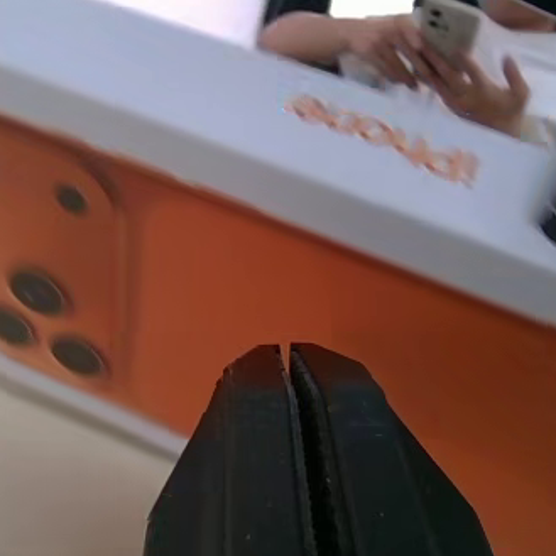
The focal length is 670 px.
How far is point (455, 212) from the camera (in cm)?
10.0
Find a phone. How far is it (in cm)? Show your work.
Pixel: (450, 24)
Endpoints: (422, 17), (475, 38)
Size in pixels = √((475 − 422)² + (38 − 17)²) = 57 px
Real size ≈ 6.7 cm
Depth = focal length × real size / size in pixels = 670 × 6.7 / 57 = 78.8 cm
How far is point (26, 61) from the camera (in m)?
0.110
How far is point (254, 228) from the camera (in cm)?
11.1
